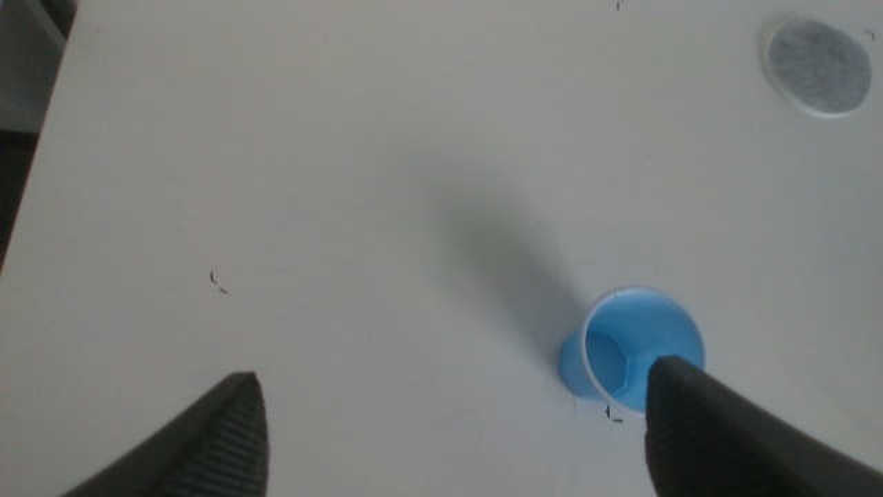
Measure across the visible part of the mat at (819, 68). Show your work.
Actual span: about 9.8 cm
Edge pixels: (760, 41), (868, 91)
Span in the image = sqrt((868 - 760)^2 + (91 - 41)^2) = 119 px
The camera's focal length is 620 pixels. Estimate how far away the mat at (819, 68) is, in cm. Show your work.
Distance from the camera = focal length * actual span / span in the image = 620 * 9.8 / 119 = 51.1 cm
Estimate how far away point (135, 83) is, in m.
0.421
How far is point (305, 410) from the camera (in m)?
0.369
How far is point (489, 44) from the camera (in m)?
0.472
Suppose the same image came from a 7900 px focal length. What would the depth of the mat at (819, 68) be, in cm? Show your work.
Distance from the camera = focal length * actual span / span in the image = 7900 * 9.8 / 119 = 650.6 cm
